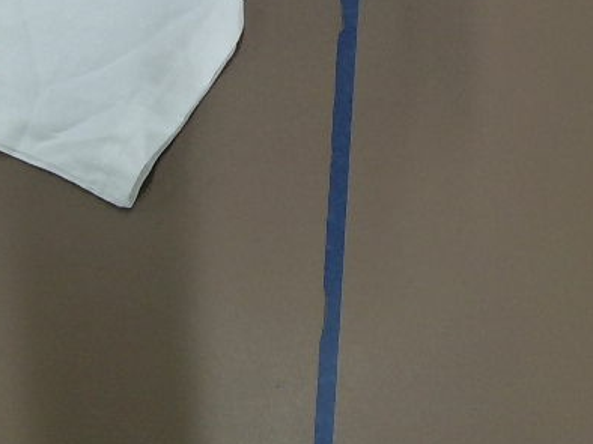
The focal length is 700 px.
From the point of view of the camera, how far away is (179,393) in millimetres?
374

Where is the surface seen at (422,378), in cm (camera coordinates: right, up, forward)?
(6.7, -8.3, 37.7)

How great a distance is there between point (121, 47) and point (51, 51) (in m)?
0.036

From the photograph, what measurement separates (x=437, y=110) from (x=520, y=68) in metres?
0.049

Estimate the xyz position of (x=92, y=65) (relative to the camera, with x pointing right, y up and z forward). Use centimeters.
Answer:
(-10.7, 8.2, 35.8)

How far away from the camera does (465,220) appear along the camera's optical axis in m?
0.371

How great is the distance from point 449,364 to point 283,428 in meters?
0.094

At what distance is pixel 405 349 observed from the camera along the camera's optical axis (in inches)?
14.80

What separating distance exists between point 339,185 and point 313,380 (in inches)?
4.10

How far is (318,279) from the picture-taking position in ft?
1.219

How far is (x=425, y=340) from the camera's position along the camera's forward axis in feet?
1.233

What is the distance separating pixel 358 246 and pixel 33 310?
176 millimetres

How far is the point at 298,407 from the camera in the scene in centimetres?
37.7

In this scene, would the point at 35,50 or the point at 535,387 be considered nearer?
the point at 35,50

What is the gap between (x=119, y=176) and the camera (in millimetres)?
357

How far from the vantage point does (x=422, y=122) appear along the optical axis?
1.203ft

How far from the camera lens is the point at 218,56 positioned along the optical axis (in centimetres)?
35.8

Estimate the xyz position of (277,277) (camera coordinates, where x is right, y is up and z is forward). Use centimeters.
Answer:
(-1.0, -2.9, 37.1)

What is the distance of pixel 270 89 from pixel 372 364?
0.511 feet
